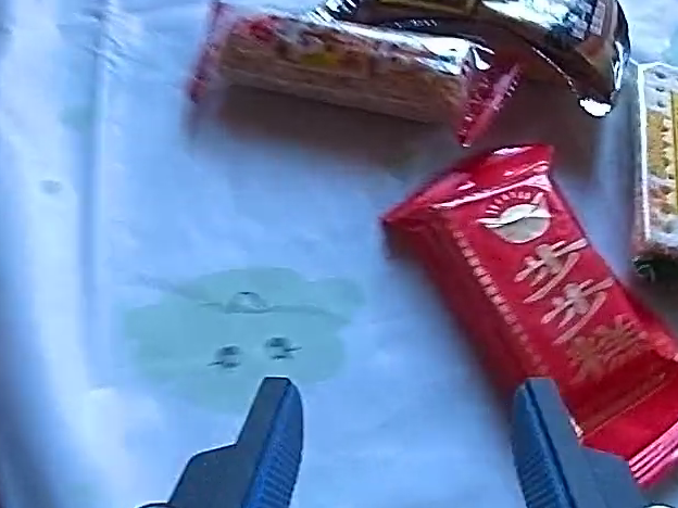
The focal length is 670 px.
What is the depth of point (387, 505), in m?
0.162
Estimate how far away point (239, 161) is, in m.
0.221
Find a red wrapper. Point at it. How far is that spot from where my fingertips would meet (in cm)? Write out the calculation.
Where the fingertips would meet: pixel (405, 389), depth ≈ 13.1 cm
Red wrapper: pixel (507, 254), depth ≈ 19.1 cm
Forward = object depth − fingertip depth = 19.1 − 13.1 = 6.0 cm
Right of the fingertips ≈ 2.9 cm
Down from the fingertips ≈ -2.4 cm
Straight-line distance = √(forward² + right² + down²) = √(6.0² + 2.9² + (-2.4)²) = 7.1 cm
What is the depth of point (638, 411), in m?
0.171
